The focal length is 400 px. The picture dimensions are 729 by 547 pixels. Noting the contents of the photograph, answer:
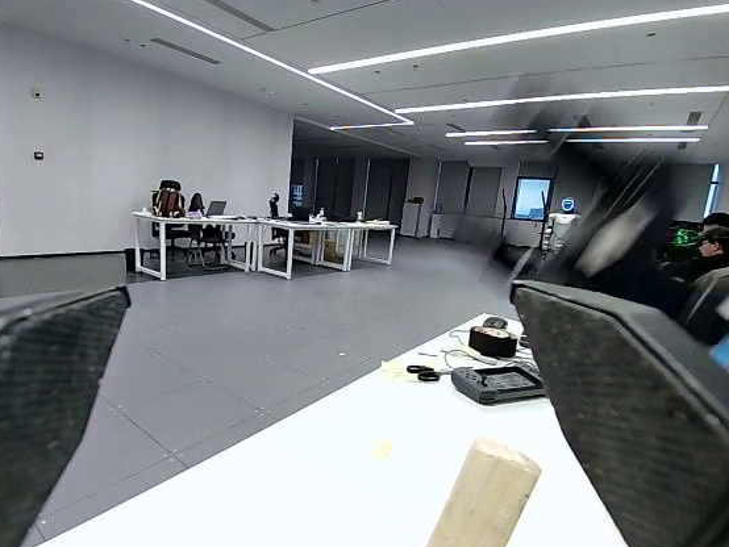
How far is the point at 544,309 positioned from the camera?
3.31 inches

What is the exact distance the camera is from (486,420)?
2.303 ft

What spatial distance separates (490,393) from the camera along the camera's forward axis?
2.485 ft

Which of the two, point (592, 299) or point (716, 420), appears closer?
point (716, 420)

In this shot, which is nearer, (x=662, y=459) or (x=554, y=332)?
(x=662, y=459)

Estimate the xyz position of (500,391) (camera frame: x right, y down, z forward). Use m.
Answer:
(0.261, 0.226, 0.768)

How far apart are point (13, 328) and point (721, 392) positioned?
0.10 m

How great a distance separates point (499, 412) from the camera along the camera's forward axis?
2.434 feet

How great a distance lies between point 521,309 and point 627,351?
0.106 feet

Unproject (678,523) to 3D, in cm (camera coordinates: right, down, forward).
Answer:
(4.1, 3.3, 5.3)

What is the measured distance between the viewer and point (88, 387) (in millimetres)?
78

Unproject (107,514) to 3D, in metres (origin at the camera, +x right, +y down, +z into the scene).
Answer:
(-0.279, 0.262, 0.411)

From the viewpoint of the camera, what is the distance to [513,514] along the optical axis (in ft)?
0.64

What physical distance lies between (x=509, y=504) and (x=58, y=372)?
0.660ft

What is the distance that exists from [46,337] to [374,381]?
0.79 m

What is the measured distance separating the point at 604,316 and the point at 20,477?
95mm

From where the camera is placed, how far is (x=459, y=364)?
948mm

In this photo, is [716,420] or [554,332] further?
[554,332]

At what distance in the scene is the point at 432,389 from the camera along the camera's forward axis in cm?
81.1

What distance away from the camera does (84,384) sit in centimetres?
7.7
